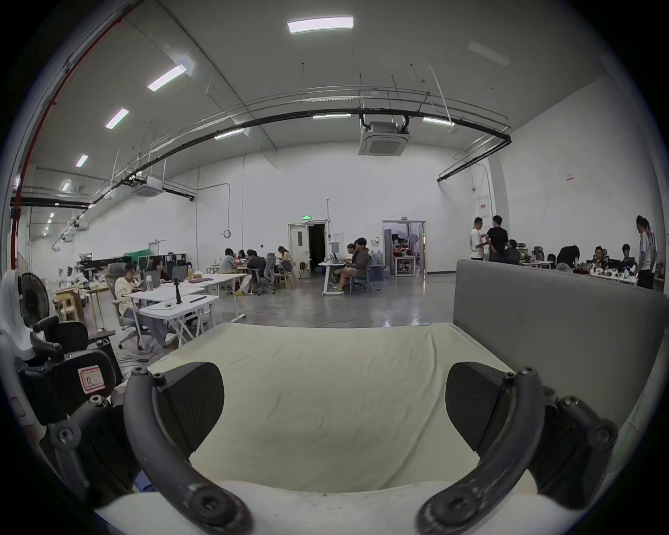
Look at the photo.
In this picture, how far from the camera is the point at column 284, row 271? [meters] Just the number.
5.54
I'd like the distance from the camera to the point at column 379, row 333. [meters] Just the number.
1.35
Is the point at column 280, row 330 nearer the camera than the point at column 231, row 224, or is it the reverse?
point at column 280, row 330
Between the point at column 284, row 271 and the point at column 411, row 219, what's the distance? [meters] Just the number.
4.97
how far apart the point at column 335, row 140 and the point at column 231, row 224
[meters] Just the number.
5.31
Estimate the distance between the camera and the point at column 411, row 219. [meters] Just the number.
6.98
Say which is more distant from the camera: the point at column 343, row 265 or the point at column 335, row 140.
point at column 335, row 140
